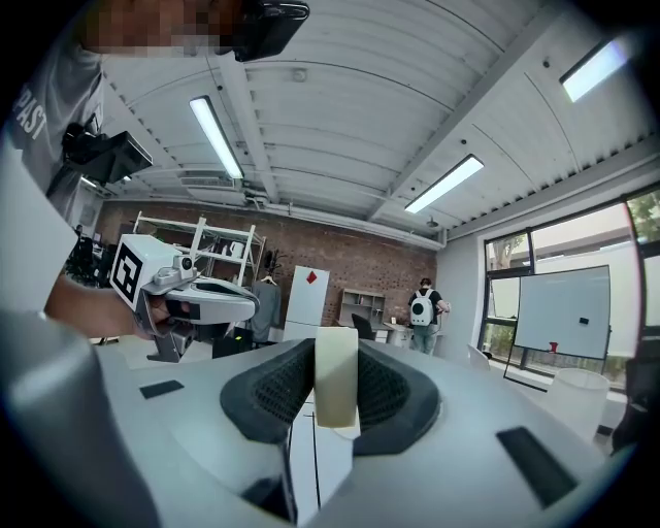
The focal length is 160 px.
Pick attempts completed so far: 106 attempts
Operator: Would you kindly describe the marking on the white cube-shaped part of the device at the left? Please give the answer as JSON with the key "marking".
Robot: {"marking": "black and white square fiducial marker"}
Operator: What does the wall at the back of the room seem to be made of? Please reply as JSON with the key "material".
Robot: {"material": "brick"}
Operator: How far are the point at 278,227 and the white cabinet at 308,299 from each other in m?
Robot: approx 1.63 metres
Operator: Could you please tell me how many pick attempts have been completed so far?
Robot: 106 attempts
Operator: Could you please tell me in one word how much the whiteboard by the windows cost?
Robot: Unknown
